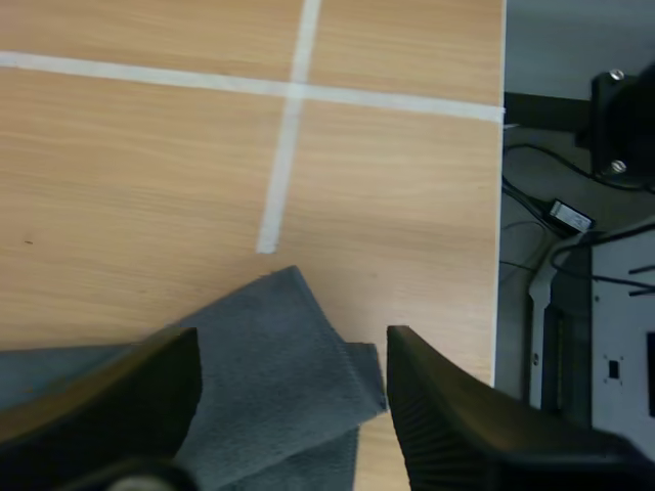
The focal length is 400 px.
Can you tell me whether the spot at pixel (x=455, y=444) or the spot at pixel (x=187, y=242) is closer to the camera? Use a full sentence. Between the spot at pixel (x=455, y=444) and the spot at pixel (x=187, y=242), the lens is nearest to the spot at pixel (x=455, y=444).
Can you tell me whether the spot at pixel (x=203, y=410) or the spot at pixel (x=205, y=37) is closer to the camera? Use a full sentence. Between the spot at pixel (x=203, y=410) and the spot at pixel (x=205, y=37), the lens is nearest to the spot at pixel (x=203, y=410).
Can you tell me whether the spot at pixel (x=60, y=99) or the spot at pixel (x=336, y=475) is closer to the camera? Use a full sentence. Between the spot at pixel (x=60, y=99) and the spot at pixel (x=336, y=475), the lens is nearest to the spot at pixel (x=336, y=475).
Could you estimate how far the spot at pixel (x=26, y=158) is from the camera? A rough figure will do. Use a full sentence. The camera sees the spot at pixel (x=26, y=158) at a depth of 27 cm.
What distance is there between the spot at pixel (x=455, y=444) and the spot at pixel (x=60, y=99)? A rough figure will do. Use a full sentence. As the crow flies, the spot at pixel (x=455, y=444) to the spot at pixel (x=60, y=99) is 33 cm.
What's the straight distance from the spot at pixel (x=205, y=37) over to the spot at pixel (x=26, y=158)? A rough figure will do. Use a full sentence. The direct distance between the spot at pixel (x=205, y=37) and the spot at pixel (x=26, y=158) works out to 15 cm.
